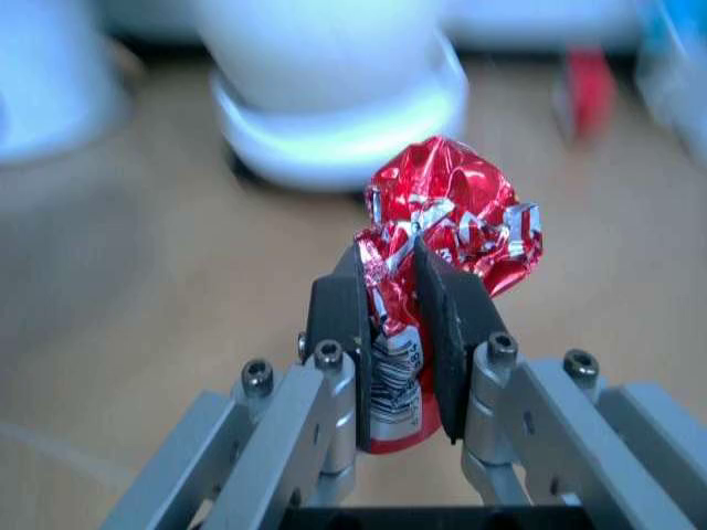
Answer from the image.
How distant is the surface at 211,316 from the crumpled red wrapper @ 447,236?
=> 393 mm.
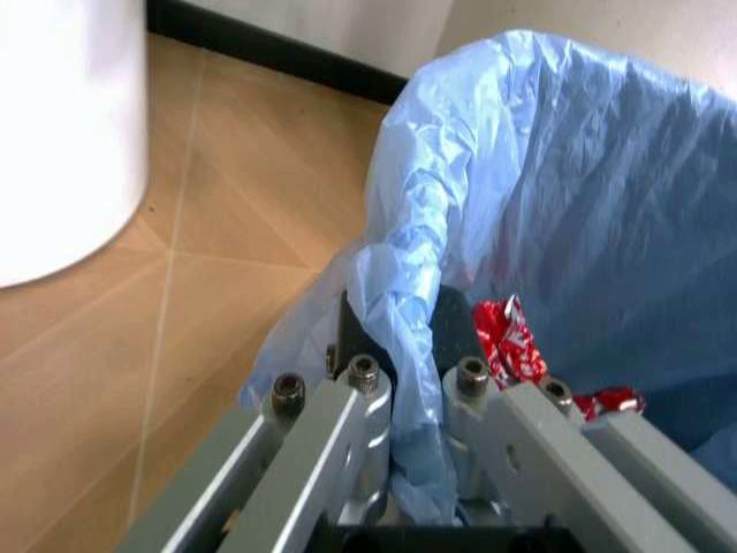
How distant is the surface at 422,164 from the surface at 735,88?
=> 464 mm.
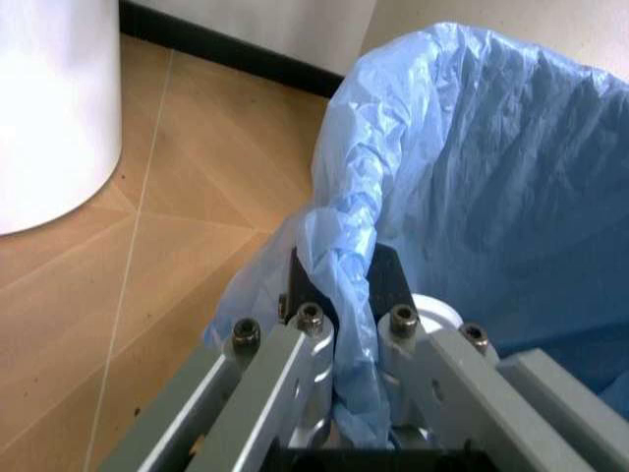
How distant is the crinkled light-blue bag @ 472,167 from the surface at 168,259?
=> 452 mm.
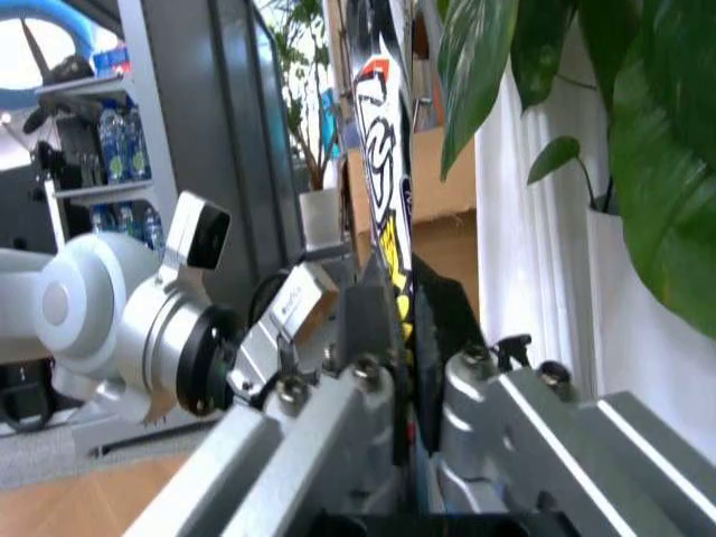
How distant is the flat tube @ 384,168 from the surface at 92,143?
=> 1465 mm.
